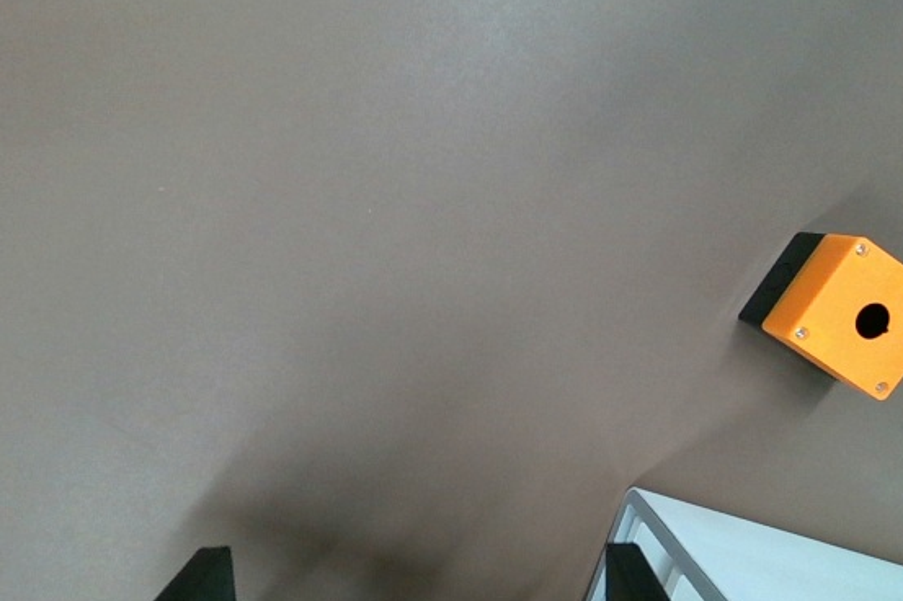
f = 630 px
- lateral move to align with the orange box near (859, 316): 9.9 inches to the right
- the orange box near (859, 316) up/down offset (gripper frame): 1.6 inches up
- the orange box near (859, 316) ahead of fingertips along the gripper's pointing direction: 8.4 inches
